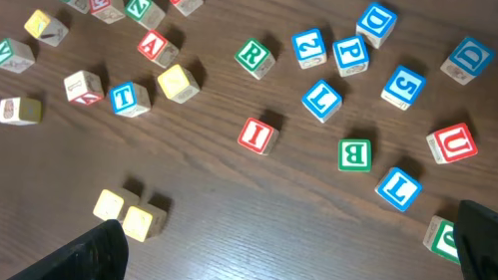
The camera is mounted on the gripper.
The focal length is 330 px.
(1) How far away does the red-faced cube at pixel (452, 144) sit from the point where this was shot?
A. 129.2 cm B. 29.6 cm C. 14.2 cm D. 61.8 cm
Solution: B
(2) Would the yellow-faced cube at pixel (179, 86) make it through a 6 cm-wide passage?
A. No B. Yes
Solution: B
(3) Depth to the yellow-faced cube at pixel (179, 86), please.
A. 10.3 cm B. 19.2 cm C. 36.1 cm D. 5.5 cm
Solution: C
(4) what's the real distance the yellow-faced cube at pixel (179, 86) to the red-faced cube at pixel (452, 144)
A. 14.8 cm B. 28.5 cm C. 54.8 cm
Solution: B
